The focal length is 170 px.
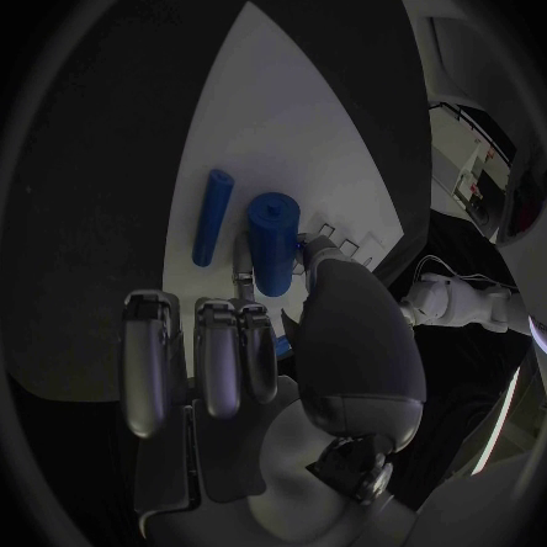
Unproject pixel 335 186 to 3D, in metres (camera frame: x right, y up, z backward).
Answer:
(0.055, 0.062, -0.133)

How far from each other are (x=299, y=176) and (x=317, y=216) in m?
0.042

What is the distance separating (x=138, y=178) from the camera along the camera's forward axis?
0.070 metres

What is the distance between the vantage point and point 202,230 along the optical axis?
0.099 metres

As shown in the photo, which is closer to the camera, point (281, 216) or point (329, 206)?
point (281, 216)

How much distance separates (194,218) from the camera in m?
0.103

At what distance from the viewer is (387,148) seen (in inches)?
4.93

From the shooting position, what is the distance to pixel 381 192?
16.5 cm

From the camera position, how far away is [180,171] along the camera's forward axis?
8.1 cm

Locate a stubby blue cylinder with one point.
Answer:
(271, 242)

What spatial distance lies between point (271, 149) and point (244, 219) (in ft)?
0.149

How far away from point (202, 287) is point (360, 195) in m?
0.175

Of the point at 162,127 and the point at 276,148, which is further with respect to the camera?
the point at 276,148

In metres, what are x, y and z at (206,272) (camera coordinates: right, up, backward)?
(-0.058, 0.001, -0.137)

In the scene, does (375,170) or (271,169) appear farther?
(375,170)

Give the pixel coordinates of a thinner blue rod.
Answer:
[211, 216]

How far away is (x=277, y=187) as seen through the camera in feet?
0.375

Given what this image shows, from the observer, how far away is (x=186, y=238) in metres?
0.109

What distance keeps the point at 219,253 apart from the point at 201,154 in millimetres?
65
